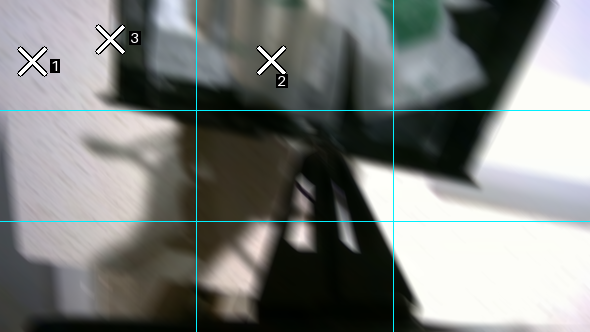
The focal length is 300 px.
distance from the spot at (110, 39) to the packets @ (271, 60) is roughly 4.4 in
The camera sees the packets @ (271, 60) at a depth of 6.9 in.
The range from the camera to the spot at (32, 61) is 7.8 in.
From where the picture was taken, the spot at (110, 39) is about 7.7 in away.
